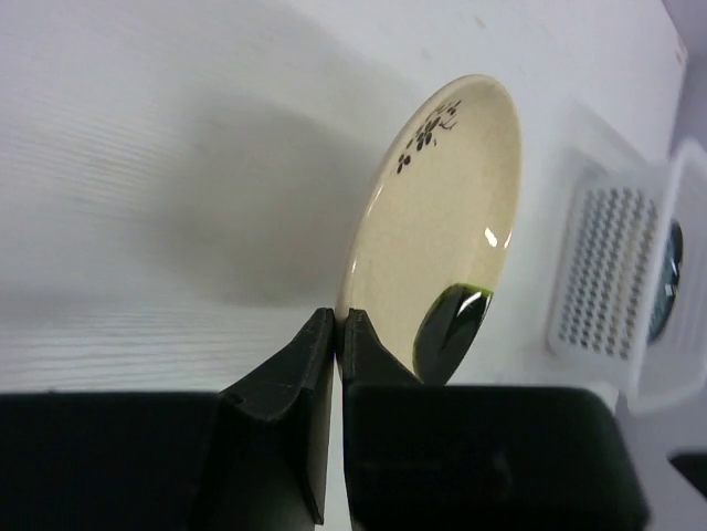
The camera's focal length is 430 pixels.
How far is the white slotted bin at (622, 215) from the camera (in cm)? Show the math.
Physical size ≈ 22.2 cm
Edge pixels: (627, 172), (627, 403)
Size in the image = 403 - 172 = 231 px
Distance = focal length * physical size / size in the image = 430 * 22.2 / 231 = 41.3 cm
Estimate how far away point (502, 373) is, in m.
0.428
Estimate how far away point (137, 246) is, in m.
0.193
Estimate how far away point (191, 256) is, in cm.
21.0
